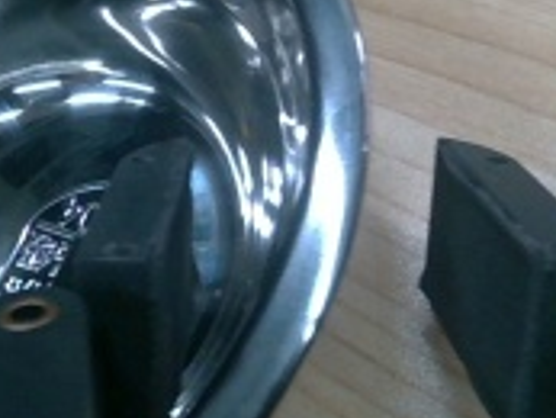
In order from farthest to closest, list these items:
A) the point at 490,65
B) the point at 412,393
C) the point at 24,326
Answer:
the point at 490,65, the point at 412,393, the point at 24,326

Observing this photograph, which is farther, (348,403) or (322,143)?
(348,403)

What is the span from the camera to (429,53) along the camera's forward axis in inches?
5.61

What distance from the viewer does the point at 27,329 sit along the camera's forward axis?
0.064 meters

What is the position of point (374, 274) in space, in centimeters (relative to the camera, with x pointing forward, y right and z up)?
(12.6, 1.7, -1.1)

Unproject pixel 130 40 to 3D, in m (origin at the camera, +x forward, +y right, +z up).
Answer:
(0.125, -0.027, 0.031)

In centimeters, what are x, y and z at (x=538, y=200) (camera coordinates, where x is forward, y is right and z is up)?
(8.1, 3.0, 0.1)

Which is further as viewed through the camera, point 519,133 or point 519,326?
point 519,133

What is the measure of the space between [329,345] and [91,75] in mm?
68

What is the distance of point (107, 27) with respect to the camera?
0.414ft

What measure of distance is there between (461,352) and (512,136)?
0.050 m

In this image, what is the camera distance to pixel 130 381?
0.070 meters

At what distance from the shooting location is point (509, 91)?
0.134 metres

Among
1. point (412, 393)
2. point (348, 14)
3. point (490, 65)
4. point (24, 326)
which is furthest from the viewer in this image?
point (490, 65)

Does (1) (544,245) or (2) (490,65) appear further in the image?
(2) (490,65)

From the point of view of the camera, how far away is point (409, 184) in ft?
0.431

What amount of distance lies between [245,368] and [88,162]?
0.224 feet

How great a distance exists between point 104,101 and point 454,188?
0.236 ft

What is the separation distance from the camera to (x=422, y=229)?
0.127 metres

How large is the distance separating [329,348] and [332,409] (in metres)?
0.010

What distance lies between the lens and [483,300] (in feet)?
0.276

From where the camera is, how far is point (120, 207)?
7.8 centimetres
